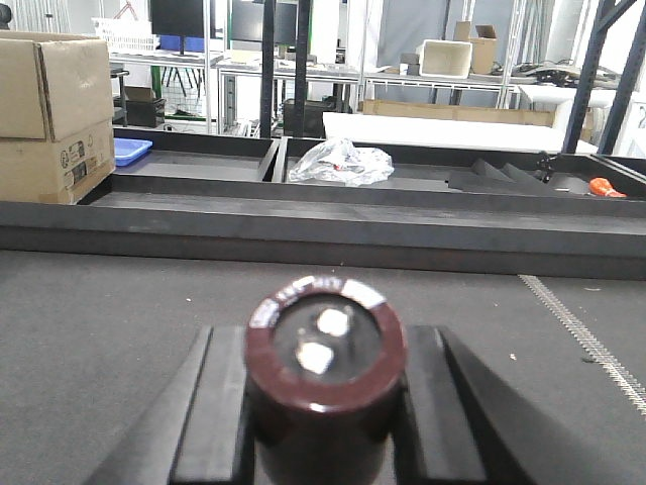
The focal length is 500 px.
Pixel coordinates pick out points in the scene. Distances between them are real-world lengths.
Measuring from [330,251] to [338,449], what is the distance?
2.181ft

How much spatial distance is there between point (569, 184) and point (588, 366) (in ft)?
3.830

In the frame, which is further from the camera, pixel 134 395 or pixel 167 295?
pixel 167 295

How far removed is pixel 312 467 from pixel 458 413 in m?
0.030

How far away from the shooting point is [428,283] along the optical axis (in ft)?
2.420

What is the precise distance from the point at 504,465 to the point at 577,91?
6.380 feet

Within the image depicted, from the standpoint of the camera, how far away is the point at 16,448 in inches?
16.50

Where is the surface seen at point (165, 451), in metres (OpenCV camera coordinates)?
(-0.025, 0.035, 0.080)

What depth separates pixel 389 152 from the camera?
5.564 feet

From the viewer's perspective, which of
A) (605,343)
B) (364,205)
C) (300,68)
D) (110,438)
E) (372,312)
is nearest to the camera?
(372,312)

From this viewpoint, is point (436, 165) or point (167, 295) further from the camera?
point (436, 165)

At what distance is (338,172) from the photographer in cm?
142.8

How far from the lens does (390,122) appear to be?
2.142 metres

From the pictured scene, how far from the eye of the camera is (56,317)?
59.5 cm

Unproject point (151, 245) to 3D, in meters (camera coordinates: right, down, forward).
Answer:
(-0.250, 0.026, 0.736)

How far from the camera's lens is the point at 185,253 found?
0.744 m

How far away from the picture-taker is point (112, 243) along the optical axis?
733 mm

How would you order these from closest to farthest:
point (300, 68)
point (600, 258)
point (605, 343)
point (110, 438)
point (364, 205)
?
point (110, 438), point (605, 343), point (600, 258), point (364, 205), point (300, 68)

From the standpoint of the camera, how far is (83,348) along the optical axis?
0.548 m

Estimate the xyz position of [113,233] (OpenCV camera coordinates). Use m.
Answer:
(-0.302, 0.009, 0.727)

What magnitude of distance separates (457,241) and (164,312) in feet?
1.421

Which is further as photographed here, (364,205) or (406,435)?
(364,205)

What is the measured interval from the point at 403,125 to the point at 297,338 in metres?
2.101
